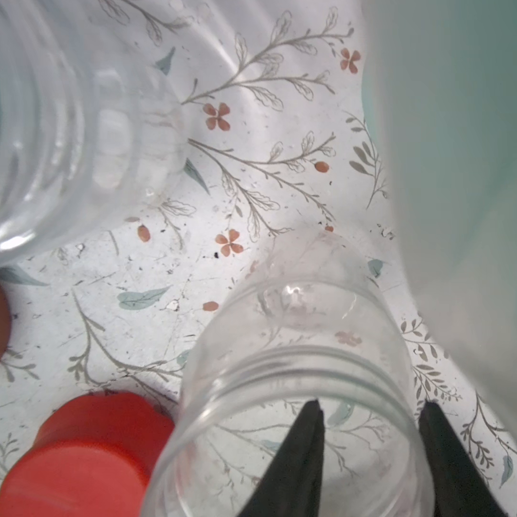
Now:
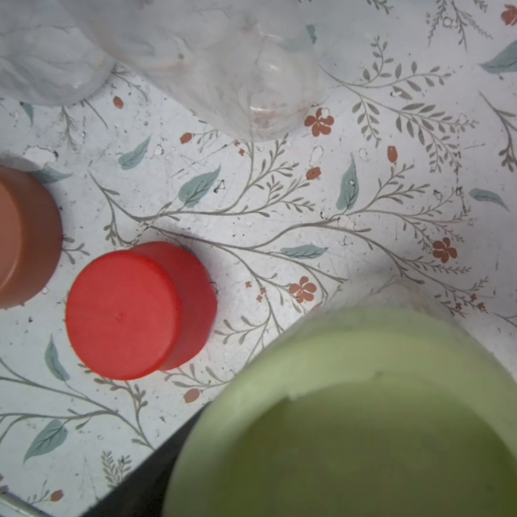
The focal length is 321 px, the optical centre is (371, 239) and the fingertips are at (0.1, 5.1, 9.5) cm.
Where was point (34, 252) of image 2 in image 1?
out of view
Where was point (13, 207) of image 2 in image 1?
out of view
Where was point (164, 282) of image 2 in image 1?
[133, 469]
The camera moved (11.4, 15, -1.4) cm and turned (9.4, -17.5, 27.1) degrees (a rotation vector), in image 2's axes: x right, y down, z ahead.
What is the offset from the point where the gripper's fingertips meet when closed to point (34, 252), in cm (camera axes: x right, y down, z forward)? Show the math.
In image 1: out of view, so can't triangulate
Depth by eye ≈ 19.1 cm
Right of the camera = (x - centre x) * depth / focal length = (34 - 371) * 19.1 / 321 = -20.1 cm
Down from the camera = (y - centre y) * depth / focal length = (252 - 239) * 19.1 / 321 = 0.8 cm
From the fingertips = (right, down, depth) - fingertips = (-20.1, 0.8, 19.1) - (0.1, 5.1, 9.5) = (-20.2, -4.3, 9.6) cm
Between the fingers? no
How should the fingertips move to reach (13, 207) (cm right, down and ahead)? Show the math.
In image 1: out of view, so can't triangulate
Depth by eye ≈ 18.5 cm
Right of the camera ≈ -20.7 cm
Down from the camera ≈ -1.7 cm
From the fingertips = (right, down, depth) - fingertips = (-20.7, -1.7, 18.5) - (0.1, 5.1, 9.5) = (-20.8, -6.8, 9.0) cm
Between the fingers? no
